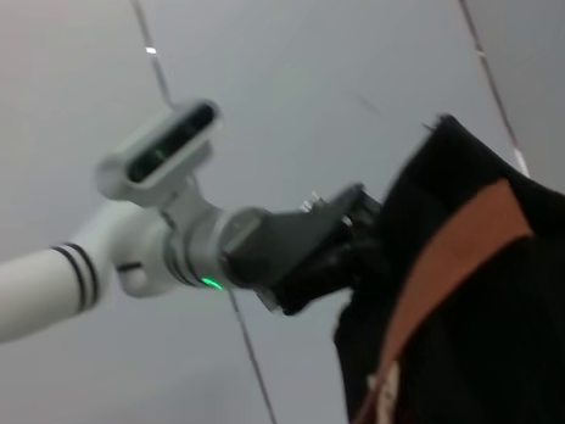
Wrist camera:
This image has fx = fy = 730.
(1) Distance of the spot at pixel [241, 318] from camera < 40 centimeters? Return a boolean.
Solution: False
(2) Measure how far the spot at pixel [241, 318] and the spot at pixel [108, 353] are from each other. No need to be exact.
Solution: Approximately 15 centimeters
(3) What depth does the camera see the spot at pixel [560, 45] at? No need to be exact.
Solution: Approximately 86 centimeters
